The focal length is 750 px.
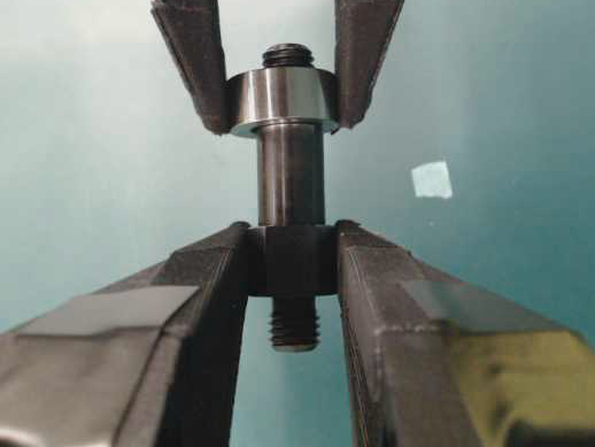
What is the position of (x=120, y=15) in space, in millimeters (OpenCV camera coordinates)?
(-57, -66, 239)

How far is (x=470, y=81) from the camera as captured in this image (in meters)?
0.207

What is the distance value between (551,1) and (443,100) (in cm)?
4.3

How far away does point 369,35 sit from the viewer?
126 mm

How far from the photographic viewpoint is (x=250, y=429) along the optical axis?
0.623 feet

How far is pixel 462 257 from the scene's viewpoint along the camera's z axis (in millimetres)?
192

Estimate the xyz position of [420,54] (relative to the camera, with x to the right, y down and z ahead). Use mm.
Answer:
(35, -48, 213)

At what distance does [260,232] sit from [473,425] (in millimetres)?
91

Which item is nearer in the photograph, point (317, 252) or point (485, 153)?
point (317, 252)

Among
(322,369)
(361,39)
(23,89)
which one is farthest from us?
(23,89)

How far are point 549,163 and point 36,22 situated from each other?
167 millimetres

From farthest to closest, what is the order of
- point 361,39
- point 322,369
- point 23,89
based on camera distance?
1. point 23,89
2. point 322,369
3. point 361,39

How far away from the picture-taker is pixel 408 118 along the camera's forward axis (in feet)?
0.677

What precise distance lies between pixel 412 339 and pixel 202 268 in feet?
0.144

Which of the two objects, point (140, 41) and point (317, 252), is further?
point (140, 41)

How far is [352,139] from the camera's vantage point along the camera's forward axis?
0.208 metres

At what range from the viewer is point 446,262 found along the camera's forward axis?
193 millimetres

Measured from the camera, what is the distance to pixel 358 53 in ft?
0.421

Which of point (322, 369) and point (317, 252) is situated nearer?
point (317, 252)

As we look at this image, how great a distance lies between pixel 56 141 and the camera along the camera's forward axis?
228mm

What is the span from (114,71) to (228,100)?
87 millimetres

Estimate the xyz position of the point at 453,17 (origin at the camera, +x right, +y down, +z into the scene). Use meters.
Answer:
(0.045, -0.059, 0.215)

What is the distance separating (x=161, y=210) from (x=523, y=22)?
0.379 feet
